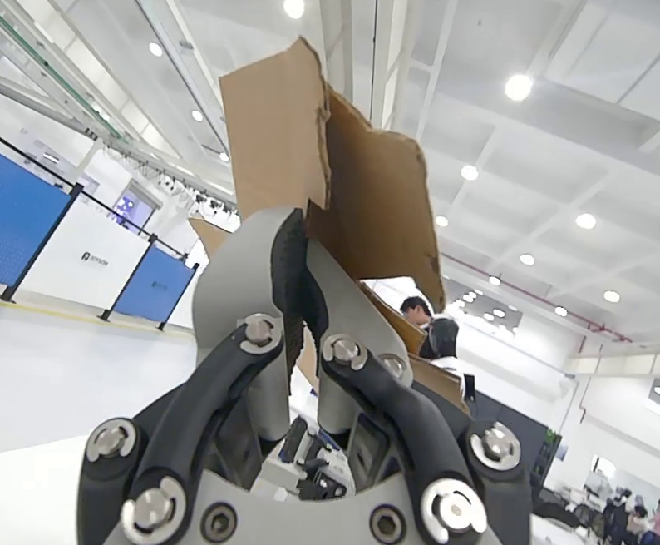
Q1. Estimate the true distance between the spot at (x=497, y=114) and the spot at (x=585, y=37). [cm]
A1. ~129.5 centimeters

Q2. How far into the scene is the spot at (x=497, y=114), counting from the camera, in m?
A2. ~5.252 meters

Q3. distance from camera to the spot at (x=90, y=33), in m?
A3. ~4.842 meters

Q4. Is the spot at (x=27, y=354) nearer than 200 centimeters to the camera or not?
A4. No

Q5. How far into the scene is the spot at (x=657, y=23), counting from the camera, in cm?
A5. ~368.4 centimeters

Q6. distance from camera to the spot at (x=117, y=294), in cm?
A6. ~450.0 centimeters

